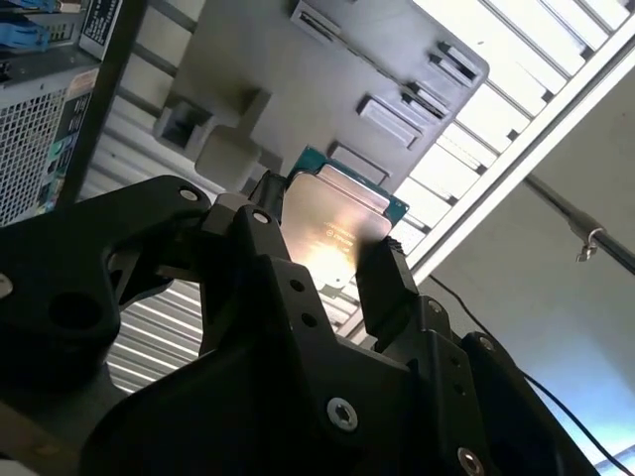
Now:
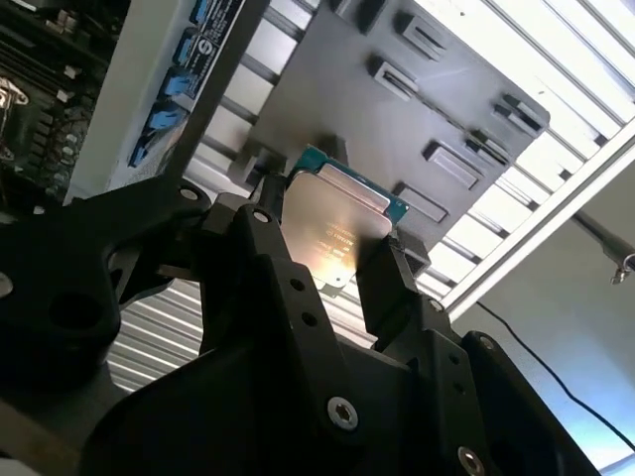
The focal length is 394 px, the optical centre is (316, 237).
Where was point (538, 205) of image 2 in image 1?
[486, 169]
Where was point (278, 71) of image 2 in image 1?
[194, 17]
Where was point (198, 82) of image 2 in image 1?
[106, 26]
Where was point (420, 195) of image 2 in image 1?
[356, 155]
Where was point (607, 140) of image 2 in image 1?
[554, 95]
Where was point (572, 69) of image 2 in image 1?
[511, 15]
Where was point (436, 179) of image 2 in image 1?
[372, 138]
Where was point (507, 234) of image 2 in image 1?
[456, 201]
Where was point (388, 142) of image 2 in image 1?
[318, 96]
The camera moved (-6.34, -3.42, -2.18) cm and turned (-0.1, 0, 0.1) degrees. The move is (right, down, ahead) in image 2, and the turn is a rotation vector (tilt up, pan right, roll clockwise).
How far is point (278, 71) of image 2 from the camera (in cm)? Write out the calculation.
Same point in image 1: (194, 17)
Lens distortion: small
Corrected for the turn = (194, 17) rotated by (0.1, 0, -0.1) degrees = (193, 16)
Shift in x = 193 - 278 = -85 px
Pixels from centre = 193 - 316 = -123 px
Depth = (focal length · move right - pixels from centre · move ahead) / shift = (394 · (-6.34) - (-123) · (-2.18)) / (-85) = (-2497.96 - 268.14) / (-85) = -2766.1 / (-85) = 32.5 cm
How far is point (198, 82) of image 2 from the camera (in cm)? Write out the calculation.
Same point in image 1: (106, 26)
Lens distortion: small
Corrected for the turn = (106, 26) rotated by (0.1, 0, -0.1) degrees = (105, 25)
Shift in x = 105 - 198 = -93 px
Pixels from centre = 105 - 316 = -211 px
Depth = (focal length · move right - pixels from centre · move ahead) / shift = (394 · (-6.34) - (-211) · (-2.18)) / (-93) = (-2497.96 - 459.98) / (-93) = -2957.94 / (-93) = 31.8 cm
